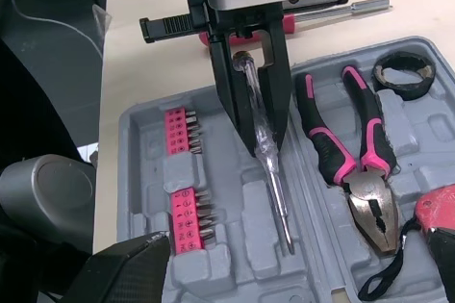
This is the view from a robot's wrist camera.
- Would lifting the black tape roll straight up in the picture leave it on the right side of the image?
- yes
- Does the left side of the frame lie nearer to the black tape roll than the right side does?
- no
